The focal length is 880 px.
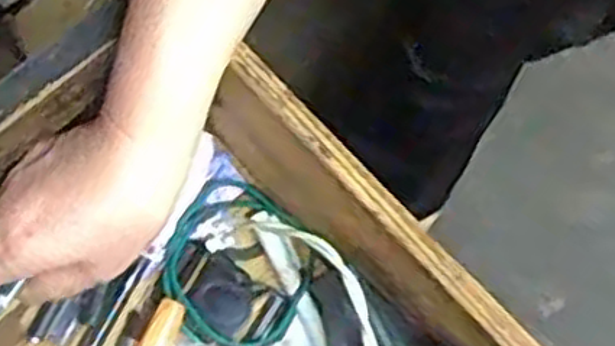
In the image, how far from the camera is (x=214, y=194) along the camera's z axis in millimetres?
491

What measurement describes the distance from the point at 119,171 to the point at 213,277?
112 mm

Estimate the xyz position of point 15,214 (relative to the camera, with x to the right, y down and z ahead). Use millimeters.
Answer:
(-130, 19, 382)

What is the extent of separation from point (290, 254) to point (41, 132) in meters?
0.151

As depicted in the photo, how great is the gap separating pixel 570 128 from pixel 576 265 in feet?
0.634

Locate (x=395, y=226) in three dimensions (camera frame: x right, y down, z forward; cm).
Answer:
(3.7, 2.3, 39.0)

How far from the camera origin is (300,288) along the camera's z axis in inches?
18.63

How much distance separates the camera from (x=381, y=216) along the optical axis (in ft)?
1.281

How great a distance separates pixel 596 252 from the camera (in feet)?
3.949

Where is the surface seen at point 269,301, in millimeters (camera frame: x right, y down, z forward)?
(-21, 69, 477)

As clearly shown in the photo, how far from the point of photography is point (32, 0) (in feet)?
3.271

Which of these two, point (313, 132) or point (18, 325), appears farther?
point (18, 325)

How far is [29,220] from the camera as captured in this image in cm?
37.8

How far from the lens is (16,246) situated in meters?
0.379

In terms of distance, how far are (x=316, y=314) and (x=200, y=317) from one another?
0.200 feet

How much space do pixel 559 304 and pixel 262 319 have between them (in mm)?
794

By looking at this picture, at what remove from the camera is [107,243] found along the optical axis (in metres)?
0.385

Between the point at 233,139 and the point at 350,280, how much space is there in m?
0.104

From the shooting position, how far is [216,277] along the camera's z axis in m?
0.470
